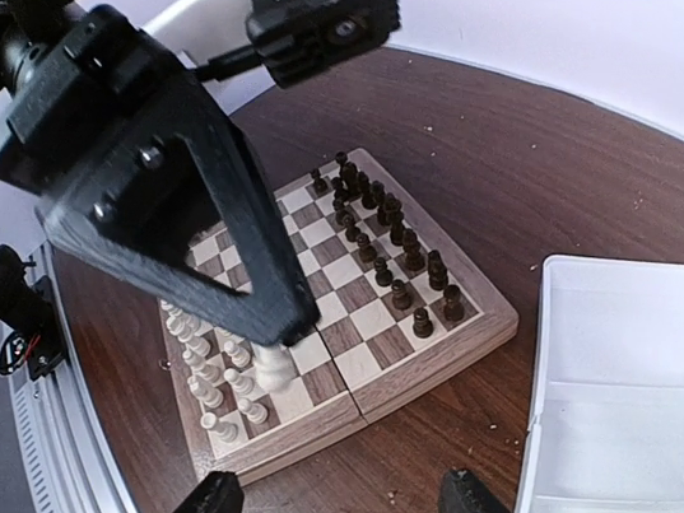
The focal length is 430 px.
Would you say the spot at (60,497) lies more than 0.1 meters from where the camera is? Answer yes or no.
yes
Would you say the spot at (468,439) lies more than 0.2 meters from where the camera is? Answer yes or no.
yes
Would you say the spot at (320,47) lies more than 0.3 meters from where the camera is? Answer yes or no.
no
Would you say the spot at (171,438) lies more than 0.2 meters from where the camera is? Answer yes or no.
yes
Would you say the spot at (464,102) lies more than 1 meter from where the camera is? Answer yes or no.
no
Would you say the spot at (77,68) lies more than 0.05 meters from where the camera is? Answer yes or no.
yes
